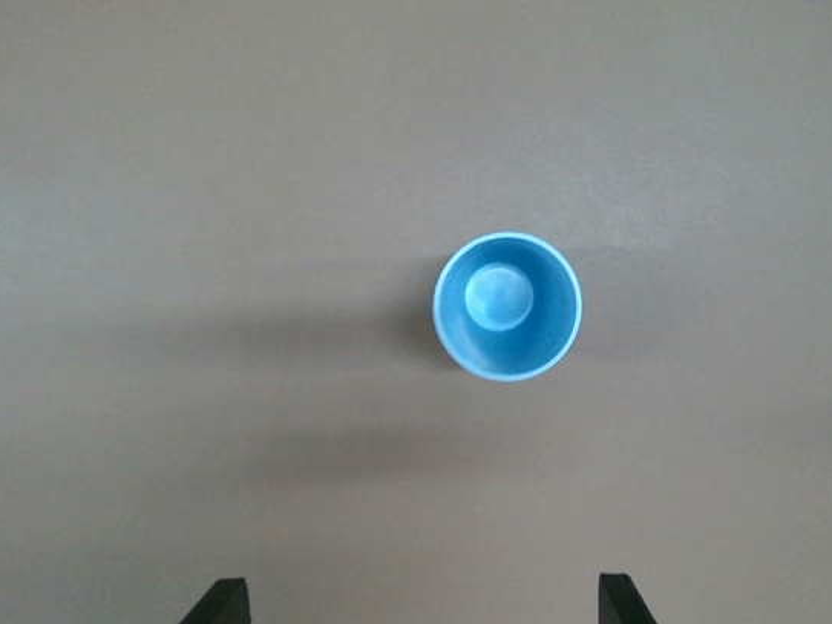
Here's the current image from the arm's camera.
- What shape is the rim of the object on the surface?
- Round, like a circle
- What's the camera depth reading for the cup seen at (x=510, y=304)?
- Approx. 0.415 m.
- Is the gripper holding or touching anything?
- No, the gripper's fingers are apart and nothing is between them.
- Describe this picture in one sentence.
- A blue cup seen from above stands on a plain grey surface, with the tips of two dark gripper fingers at the bottom edge.
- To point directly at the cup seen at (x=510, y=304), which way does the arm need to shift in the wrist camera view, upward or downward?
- Up.
